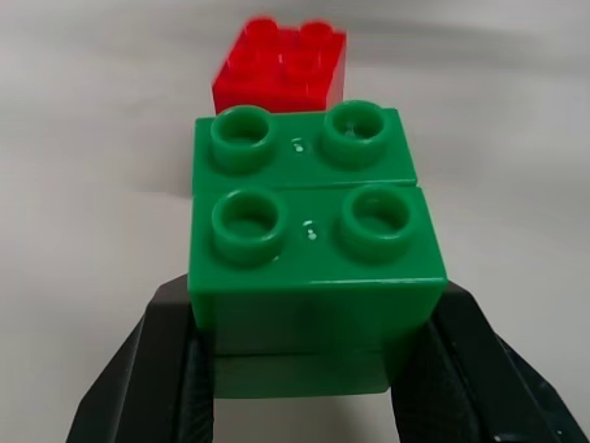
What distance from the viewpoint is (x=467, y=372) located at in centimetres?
6.6

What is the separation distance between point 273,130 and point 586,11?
8.01 inches

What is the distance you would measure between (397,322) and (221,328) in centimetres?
2.5

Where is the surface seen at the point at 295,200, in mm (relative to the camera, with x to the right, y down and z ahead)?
(0, -3, 77)

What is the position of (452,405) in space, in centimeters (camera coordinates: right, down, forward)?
(2.0, 2.4, 6.5)

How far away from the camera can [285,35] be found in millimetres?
150

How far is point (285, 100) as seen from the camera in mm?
139

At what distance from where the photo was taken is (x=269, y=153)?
0.081 meters

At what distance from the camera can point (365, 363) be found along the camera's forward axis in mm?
82

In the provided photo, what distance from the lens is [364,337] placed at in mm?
76

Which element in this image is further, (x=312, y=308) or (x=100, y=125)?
(x=100, y=125)

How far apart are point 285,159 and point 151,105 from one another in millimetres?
125

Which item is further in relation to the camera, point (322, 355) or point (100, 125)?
point (100, 125)

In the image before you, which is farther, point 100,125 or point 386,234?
point 100,125

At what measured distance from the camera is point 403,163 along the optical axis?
8.2cm

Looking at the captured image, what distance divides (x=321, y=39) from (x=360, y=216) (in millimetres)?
87

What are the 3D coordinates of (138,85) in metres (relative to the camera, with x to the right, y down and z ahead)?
(-0.061, -0.054, 0.200)

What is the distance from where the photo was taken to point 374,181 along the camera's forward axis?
0.261 ft

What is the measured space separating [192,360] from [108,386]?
1.2 cm

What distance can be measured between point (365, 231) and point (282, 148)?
0.023 meters

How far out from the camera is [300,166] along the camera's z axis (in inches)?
3.20
